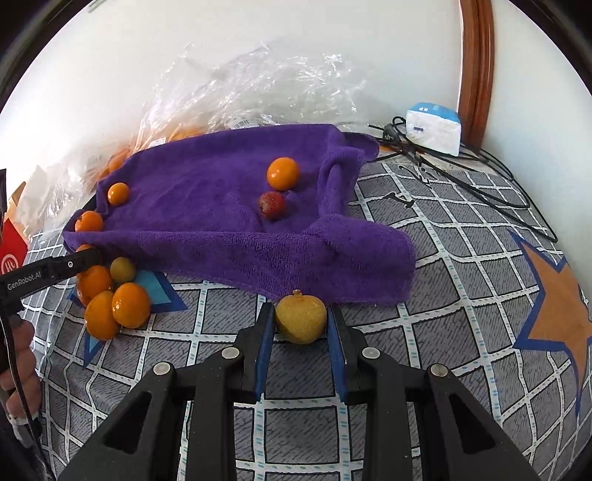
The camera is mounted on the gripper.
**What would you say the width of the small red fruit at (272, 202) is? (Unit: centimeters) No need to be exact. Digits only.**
2

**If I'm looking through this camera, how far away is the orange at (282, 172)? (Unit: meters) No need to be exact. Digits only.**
0.19

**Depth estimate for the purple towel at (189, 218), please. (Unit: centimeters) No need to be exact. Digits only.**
20

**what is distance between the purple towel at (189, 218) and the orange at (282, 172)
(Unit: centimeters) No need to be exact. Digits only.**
10

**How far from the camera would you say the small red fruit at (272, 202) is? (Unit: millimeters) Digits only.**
173

